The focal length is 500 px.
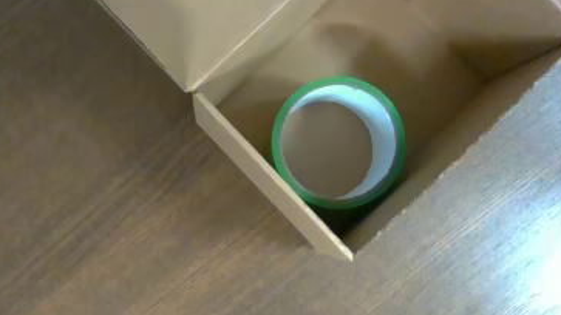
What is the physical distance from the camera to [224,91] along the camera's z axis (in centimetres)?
37.1

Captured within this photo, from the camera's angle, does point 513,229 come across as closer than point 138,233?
No

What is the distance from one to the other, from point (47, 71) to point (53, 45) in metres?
0.021

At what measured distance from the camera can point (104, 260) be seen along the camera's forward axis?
367 mm

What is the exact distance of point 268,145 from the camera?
0.392m

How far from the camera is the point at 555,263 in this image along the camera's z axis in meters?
0.409

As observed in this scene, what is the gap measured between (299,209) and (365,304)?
137 mm

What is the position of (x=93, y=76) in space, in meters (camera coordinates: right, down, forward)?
(-0.146, -0.064, 0.381)

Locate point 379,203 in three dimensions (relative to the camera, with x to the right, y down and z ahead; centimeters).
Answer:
(6.9, 3.3, 37.1)

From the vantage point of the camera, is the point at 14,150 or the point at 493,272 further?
the point at 493,272

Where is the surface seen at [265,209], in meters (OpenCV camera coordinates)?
(-0.013, 0.040, 0.386)

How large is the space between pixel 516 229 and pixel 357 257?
12.4 cm

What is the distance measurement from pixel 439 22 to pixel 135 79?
0.239 metres

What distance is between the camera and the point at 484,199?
1.336 ft

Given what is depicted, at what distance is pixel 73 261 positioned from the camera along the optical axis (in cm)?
36.4

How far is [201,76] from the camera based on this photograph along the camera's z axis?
0.950ft

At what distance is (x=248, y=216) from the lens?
384 mm

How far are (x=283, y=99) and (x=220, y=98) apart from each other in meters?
0.053

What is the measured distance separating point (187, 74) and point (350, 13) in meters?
0.175

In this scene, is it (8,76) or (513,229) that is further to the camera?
(513,229)

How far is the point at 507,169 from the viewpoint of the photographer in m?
0.412
